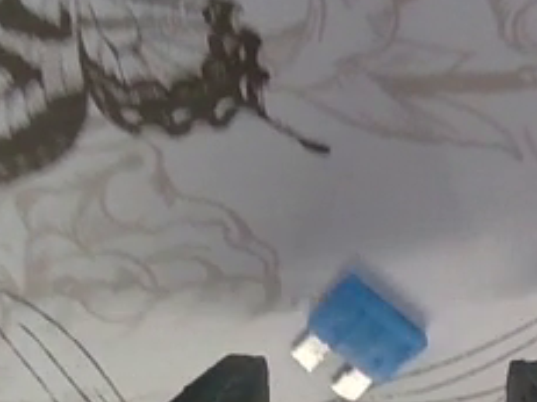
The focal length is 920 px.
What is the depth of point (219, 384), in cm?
12.5
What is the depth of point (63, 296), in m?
0.16
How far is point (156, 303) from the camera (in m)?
0.16
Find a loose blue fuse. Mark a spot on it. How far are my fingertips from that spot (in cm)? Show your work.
Where the fingertips would meet: pixel (365, 381), depth: about 14.9 cm
Loose blue fuse: pixel (359, 338), depth: about 16.4 cm
Forward = object depth - fingertip depth = 16.4 - 14.9 = 1.5 cm
Right of the fingertips: about -0.2 cm
Down from the fingertips: about -0.6 cm
Distance = sqrt(forward^2 + right^2 + down^2) = sqrt(1.5^2 + (-0.2)^2 + (-0.6)^2) = 1.6 cm
